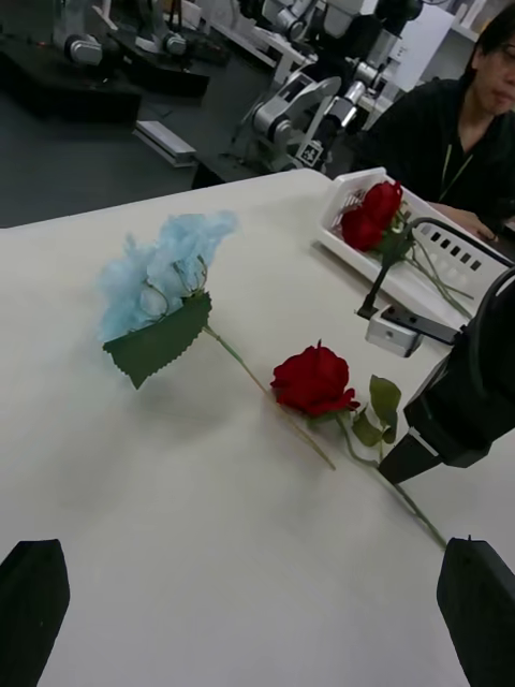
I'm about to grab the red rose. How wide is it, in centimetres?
8.3
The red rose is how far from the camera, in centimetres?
41.3
